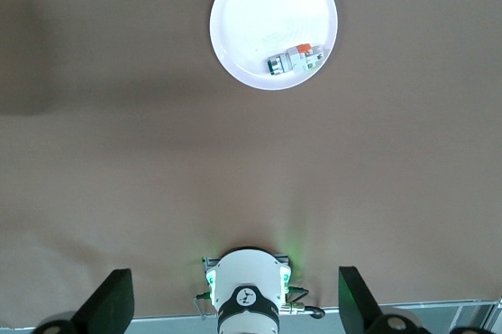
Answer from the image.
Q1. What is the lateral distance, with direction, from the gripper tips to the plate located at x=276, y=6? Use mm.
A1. Right: 39 mm.

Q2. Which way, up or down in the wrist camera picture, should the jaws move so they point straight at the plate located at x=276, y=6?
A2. Up.

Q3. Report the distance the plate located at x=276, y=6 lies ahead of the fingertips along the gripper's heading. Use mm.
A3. 364 mm.

